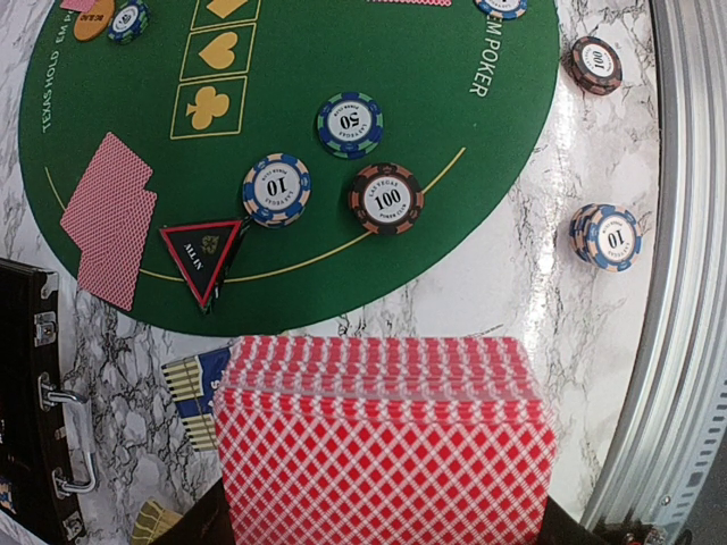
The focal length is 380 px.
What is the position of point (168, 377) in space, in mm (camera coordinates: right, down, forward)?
(-134, 65, 225)

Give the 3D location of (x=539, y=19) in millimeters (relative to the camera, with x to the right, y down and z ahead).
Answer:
(120, -185, 211)

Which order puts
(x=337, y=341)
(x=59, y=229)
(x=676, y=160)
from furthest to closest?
(x=59, y=229)
(x=676, y=160)
(x=337, y=341)

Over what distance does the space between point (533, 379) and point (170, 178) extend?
0.838 ft

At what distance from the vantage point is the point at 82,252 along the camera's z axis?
0.797ft

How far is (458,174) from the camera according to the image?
8.78 inches

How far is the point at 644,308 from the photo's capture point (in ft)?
0.729

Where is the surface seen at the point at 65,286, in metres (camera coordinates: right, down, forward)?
(-0.253, 0.005, 0.248)

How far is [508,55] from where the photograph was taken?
0.215 meters

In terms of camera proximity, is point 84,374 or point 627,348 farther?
point 84,374

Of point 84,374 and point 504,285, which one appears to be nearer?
point 504,285

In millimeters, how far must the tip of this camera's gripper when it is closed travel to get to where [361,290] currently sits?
146

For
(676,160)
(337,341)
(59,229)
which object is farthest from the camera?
(59,229)

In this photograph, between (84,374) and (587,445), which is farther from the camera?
(84,374)

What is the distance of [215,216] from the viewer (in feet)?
0.768

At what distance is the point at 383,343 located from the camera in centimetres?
7.4

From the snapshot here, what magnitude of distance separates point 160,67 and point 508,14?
25.6cm

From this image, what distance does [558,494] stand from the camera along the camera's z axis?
0.235 m

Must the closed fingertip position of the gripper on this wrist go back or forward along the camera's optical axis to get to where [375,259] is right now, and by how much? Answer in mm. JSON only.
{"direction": "forward", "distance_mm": 137}

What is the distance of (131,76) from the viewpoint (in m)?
0.232

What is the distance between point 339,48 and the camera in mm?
222

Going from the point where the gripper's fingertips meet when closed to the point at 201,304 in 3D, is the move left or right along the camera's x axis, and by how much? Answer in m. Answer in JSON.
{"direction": "left", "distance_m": 0.109}

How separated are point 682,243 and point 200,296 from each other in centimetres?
33.8

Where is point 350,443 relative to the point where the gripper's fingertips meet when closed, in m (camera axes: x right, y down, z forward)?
(-0.004, -0.026, -0.033)

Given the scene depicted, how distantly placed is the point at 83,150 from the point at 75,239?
0.072 meters

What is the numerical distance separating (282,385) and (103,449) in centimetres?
31.7

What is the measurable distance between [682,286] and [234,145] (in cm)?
33.2
